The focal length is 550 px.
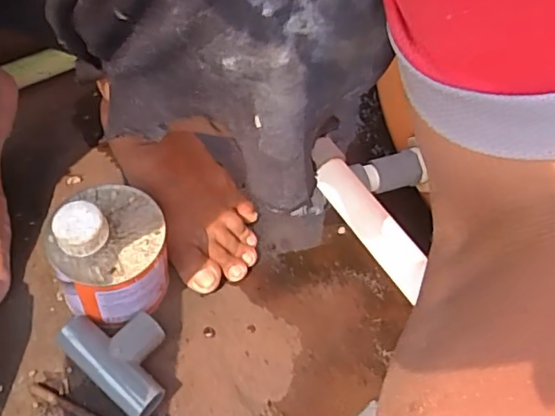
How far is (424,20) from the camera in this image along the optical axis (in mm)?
157

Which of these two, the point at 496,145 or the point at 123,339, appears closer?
the point at 496,145

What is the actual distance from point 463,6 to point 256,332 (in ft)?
1.393

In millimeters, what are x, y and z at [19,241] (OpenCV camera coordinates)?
(-259, 33, 548)

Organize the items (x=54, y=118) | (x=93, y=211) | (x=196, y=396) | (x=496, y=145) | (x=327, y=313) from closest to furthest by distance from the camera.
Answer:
1. (x=496, y=145)
2. (x=93, y=211)
3. (x=196, y=396)
4. (x=327, y=313)
5. (x=54, y=118)

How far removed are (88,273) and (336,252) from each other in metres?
0.257

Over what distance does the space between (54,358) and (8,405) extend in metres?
0.050

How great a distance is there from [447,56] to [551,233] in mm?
70

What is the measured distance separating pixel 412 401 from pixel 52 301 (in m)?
0.411

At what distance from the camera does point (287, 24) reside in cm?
17.2

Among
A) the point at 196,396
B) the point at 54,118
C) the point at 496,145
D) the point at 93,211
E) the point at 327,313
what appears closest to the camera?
the point at 496,145

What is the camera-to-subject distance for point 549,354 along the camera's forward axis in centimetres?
18.4

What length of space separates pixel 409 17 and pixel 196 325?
0.421 m

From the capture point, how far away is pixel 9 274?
0.517 metres

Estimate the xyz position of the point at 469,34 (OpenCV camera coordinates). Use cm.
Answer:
(5.3, -4.9, 15.4)

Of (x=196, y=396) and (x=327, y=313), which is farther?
(x=327, y=313)

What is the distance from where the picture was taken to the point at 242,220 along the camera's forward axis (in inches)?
22.55

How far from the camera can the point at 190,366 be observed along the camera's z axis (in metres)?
0.507

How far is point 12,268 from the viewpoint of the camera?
20.95 inches

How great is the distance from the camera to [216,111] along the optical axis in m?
0.229

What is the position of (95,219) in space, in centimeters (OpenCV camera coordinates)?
(-14.7, 0.9, 44.3)

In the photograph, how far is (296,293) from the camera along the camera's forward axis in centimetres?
55.8

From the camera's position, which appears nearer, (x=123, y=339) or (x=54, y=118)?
(x=123, y=339)
